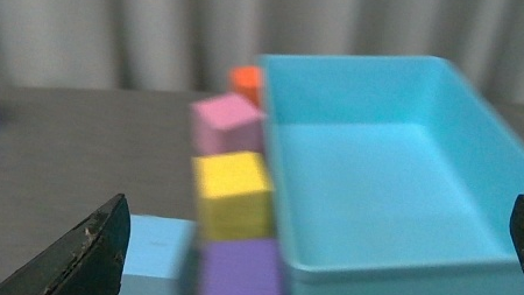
Splitting the picture with one vertical line so the purple block at <241, 288> and the plain blue block at <154, 283> land on different sides, which side gets the plain blue block at <154, 283>: right or left?
Answer: left
Numbering the items starting from the image's left edge, which gets number 1, the yellow block at <233, 191> or the plain blue block at <154, 283>?
Answer: the plain blue block
In pixel coordinates with the origin at the top-left and y increasing downward, which has the larger y value: the purple block at <241, 288> or the yellow block at <233, 191>?
Answer: the purple block
